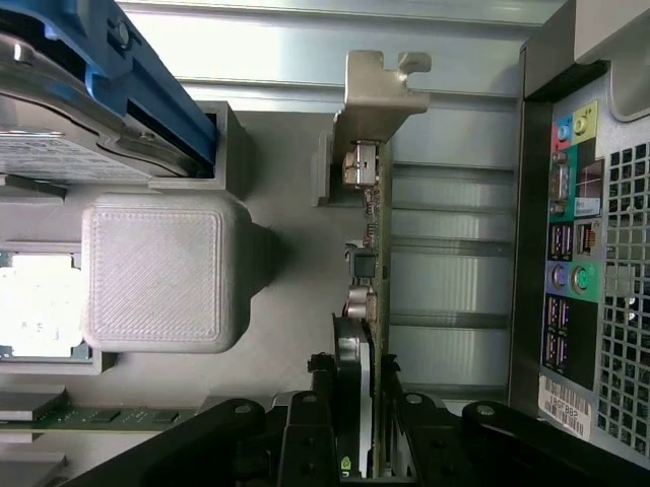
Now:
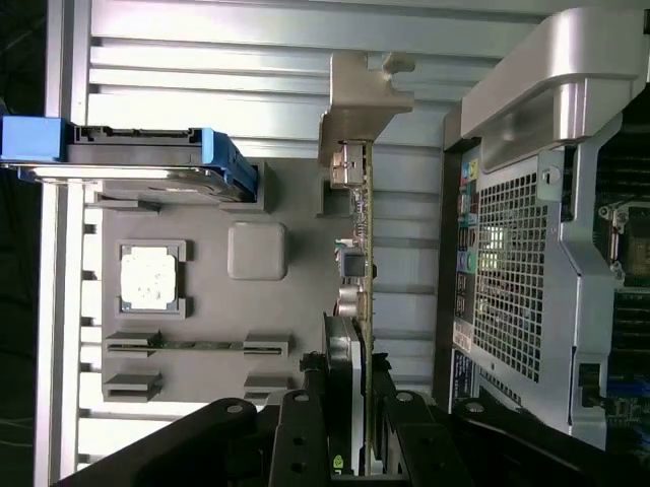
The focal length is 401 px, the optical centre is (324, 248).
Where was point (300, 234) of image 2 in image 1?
[290, 234]
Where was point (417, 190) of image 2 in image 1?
[476, 164]
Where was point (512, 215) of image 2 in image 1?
out of view
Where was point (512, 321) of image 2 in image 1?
out of view
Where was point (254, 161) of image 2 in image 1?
[210, 107]
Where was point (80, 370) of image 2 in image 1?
out of view
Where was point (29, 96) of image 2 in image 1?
out of view
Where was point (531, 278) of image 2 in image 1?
out of view
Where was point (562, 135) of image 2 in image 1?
out of view
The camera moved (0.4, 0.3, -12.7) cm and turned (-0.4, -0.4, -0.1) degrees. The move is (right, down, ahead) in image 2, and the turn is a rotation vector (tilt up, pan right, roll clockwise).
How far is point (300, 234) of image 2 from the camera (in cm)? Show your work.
Same point in image 1: (290, 234)
Lens distortion: small
With the camera's turn undone = (290, 234) rotated by (0.4, 0.4, 0.1) degrees = (293, 231)
Parallax in x = 293 − 300 = -7 px, too small to triangulate
Estimated depth ≈ 33.8 cm
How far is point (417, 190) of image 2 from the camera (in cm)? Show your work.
Same point in image 1: (476, 164)
Lens distortion: small
With the camera's turn undone = (476, 164) rotated by (0.4, 0.4, 0.1) degrees = (480, 161)
Parallax in x = 480 − 417 = 63 px
Pixels from centre = 480 − 324 = 156 px
Depth = (focal length × move right − pixels from centre × move ahead) / parallax = (401 × 0.4 − 156 × (-12.7)) / 63 = (160.4 − (-1981.2)) / 63 = 2141.6 / 63 = 34.0 cm
